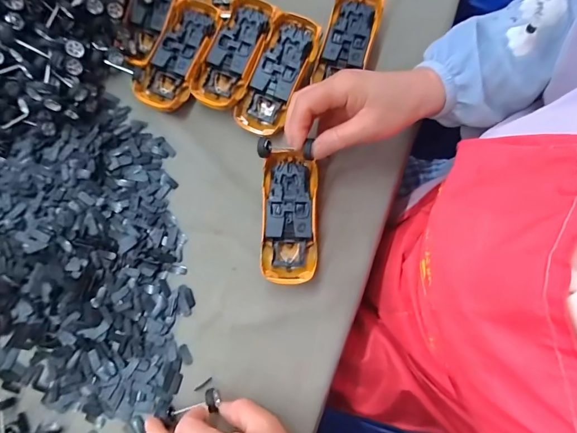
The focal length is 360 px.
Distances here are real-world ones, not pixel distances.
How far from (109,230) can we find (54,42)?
0.656 ft

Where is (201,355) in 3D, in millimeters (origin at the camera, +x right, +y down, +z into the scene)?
(-85, 135, 353)

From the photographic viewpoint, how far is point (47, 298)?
35.1 centimetres

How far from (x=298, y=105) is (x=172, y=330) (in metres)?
0.24

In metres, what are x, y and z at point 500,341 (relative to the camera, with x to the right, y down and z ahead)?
(0.130, 0.077, 0.224)

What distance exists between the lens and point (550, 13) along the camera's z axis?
31.5 cm

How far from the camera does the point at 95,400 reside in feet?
1.14

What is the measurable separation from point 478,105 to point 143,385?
399mm

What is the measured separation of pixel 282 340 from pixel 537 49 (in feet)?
1.13

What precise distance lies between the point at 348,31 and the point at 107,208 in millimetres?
316

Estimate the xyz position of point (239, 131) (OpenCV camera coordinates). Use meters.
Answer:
(-0.053, -0.091, 0.393)

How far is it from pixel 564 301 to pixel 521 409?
0.241ft

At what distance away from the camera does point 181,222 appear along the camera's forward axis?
38.3 cm

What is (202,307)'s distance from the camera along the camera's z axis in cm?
36.4

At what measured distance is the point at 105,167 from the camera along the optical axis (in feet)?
1.27

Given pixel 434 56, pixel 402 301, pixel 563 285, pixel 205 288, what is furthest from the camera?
pixel 402 301

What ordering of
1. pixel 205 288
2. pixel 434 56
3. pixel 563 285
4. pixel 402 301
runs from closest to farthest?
1. pixel 563 285
2. pixel 434 56
3. pixel 205 288
4. pixel 402 301

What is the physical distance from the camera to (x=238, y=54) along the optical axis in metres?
0.39

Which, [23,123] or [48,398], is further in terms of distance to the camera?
[23,123]

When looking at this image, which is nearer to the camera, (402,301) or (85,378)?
(85,378)

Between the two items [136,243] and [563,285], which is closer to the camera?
[563,285]

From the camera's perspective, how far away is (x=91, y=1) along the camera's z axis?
37.4cm

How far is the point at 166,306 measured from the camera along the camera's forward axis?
0.36 metres
